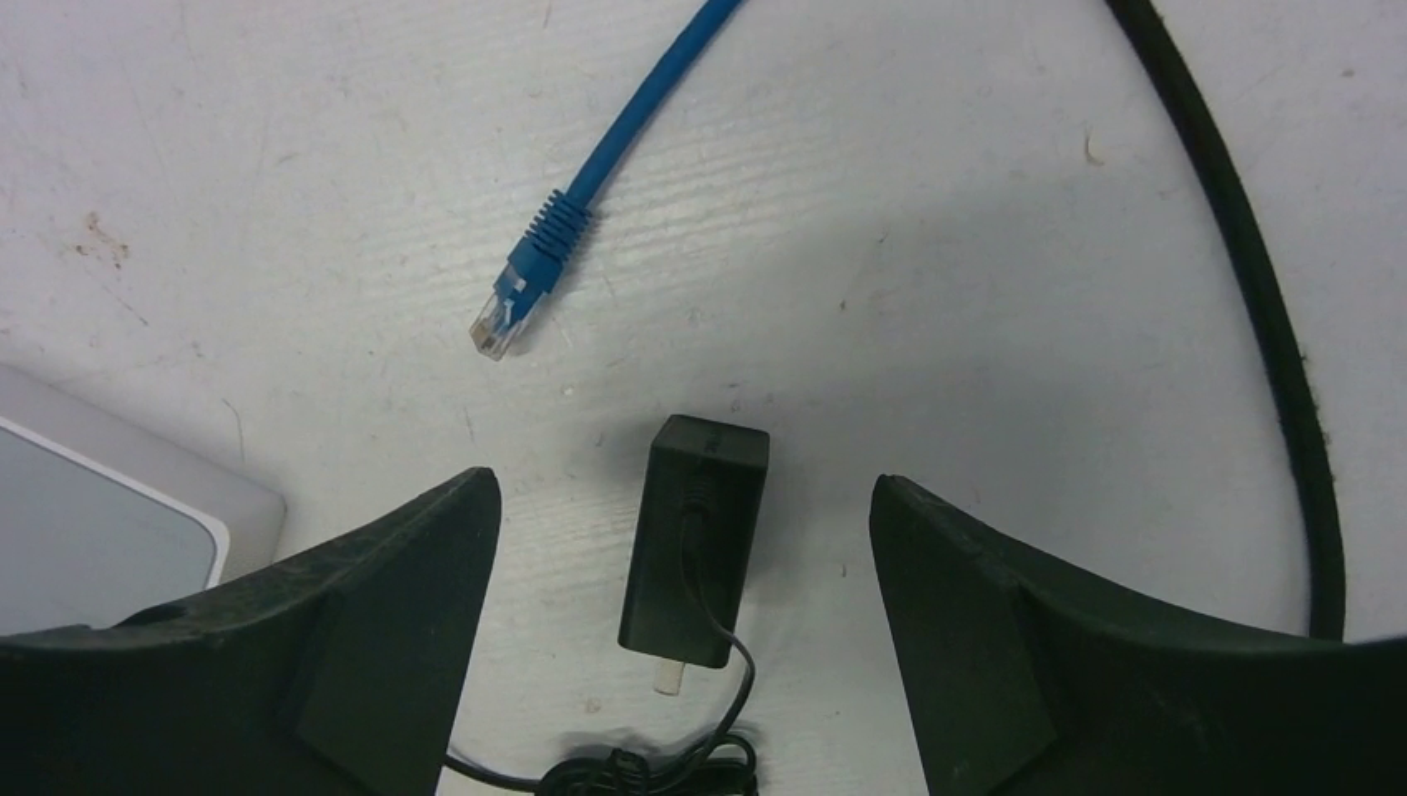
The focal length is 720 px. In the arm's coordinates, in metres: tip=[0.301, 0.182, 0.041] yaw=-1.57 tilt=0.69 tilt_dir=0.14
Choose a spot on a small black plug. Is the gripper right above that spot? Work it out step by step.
Small black plug: at (705, 473)
Where the gripper would land: (689, 472)
Gap right in the image: about 0.004 m
Gap up in the image: about 0.000 m
Image right, in the arm's axes = (cos(yaw), sin(yaw)) = (cos(-1.57), sin(-1.57)) = (0.001, -1.000)
Image up, in the arm's axes = (-sin(yaw), cos(yaw)) = (1.000, 0.001)
Move = gap right * image right + gap up * image up = 0.004 * (0.001, -1.000) + 0.000 * (1.000, 0.001) = (0.000, -0.004) m
New position = tip + move = (0.301, 0.182) + (0.000, -0.004) = (0.301, 0.178) m
Distance to move = sqrt(0.000^2 + (-0.004)^2) = 0.004 m
Lined up (within 0.02 m)? 0.004 < 0.02, so yes
